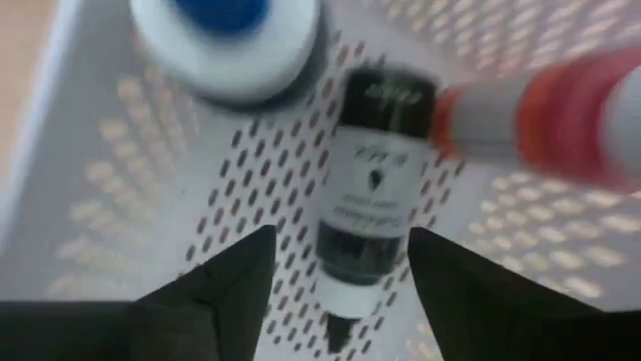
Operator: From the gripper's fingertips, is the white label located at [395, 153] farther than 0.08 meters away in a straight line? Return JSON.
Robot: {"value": false}
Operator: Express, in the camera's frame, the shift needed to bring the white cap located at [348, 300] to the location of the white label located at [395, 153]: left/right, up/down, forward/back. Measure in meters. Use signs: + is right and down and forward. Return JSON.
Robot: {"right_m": 0.016, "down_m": -0.060, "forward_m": -0.016}
